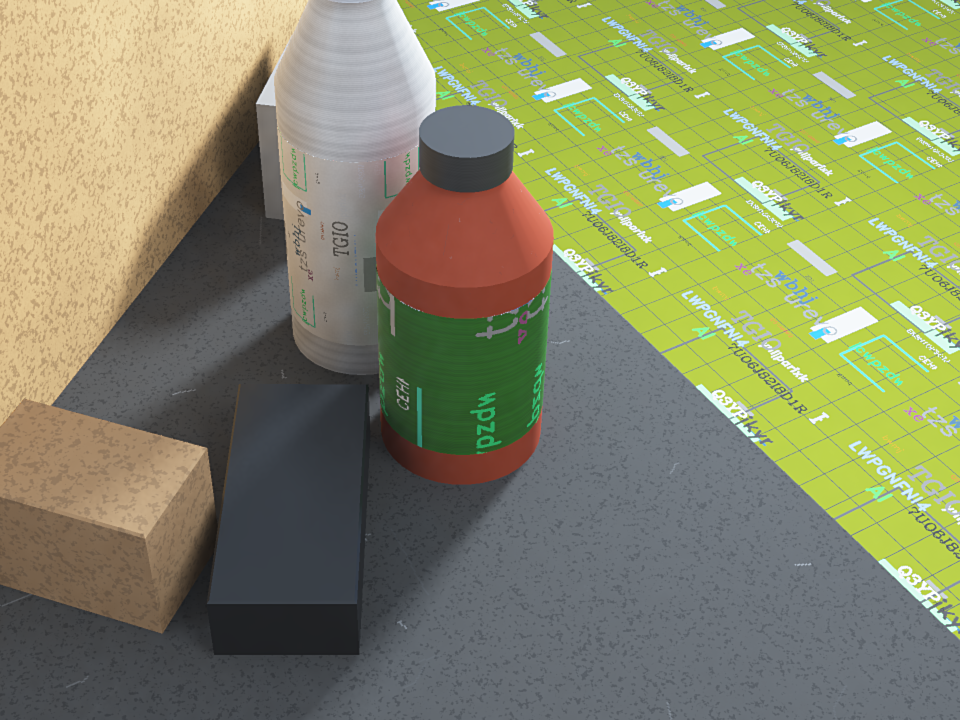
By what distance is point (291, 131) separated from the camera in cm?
52.4

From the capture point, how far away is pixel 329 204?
0.534 meters

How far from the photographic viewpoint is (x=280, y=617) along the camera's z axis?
18.60 inches

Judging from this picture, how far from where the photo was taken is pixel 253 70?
0.680 meters

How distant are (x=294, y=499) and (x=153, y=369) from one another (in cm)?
11.5

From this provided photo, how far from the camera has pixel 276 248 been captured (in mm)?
644

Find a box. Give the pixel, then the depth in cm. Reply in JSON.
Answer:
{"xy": [102, 514], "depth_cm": 46.6}

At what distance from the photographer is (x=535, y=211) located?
498 mm

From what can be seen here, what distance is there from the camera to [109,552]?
0.471 metres

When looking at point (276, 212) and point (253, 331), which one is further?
point (276, 212)

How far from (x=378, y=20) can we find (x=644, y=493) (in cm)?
18.7

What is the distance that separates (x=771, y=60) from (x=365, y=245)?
1580 millimetres

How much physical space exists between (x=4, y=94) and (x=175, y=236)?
0.153 m

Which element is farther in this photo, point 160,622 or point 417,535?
point 417,535

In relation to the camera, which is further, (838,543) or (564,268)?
(564,268)

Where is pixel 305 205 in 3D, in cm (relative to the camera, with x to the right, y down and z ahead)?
(-6.2, -5.5, 54.0)

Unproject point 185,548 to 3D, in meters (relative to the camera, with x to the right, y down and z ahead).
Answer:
(-0.095, 0.061, 0.492)

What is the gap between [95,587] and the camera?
1.594ft
